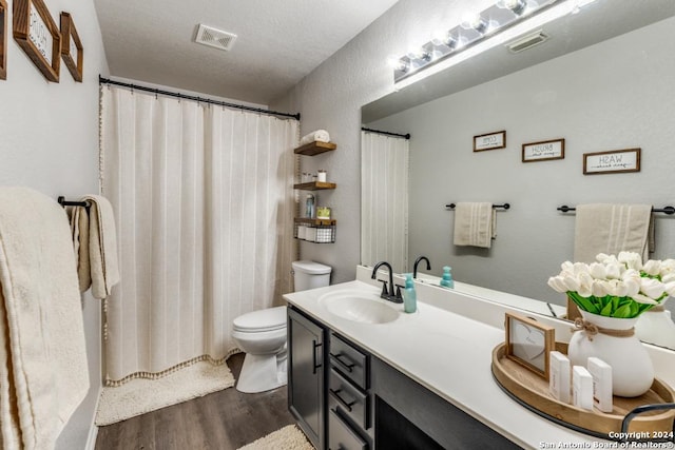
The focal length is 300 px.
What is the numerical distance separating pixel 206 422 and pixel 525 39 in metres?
2.51

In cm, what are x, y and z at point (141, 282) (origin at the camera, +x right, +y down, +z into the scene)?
(-140, 42, 219)

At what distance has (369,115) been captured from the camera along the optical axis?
6.26 ft

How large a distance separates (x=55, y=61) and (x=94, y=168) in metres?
1.10

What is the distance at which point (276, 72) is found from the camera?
8.38 ft

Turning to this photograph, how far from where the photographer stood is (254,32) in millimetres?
1990

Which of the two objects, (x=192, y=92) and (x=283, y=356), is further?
(x=192, y=92)

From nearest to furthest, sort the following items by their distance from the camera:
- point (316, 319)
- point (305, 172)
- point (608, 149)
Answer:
point (608, 149) → point (316, 319) → point (305, 172)

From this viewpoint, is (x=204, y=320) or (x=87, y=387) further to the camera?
(x=204, y=320)

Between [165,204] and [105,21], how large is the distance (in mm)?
1172

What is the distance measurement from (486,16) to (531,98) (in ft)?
1.46

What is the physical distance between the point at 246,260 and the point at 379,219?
1.25m

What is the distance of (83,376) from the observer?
0.66 metres

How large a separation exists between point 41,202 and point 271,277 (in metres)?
2.07

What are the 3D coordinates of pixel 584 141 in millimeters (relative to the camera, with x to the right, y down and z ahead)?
(815, -274, 1004)

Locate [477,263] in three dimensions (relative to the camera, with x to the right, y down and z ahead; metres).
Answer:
(0.63, 0.18, 1.37)

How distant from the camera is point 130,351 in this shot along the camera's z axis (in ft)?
7.09

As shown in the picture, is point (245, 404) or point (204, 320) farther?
point (204, 320)

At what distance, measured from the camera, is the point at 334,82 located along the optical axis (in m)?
2.25

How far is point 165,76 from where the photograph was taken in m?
2.64

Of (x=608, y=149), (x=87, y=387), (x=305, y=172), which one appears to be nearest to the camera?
(x=87, y=387)

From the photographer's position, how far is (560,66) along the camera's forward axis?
106 cm

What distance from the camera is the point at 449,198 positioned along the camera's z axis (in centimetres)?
147
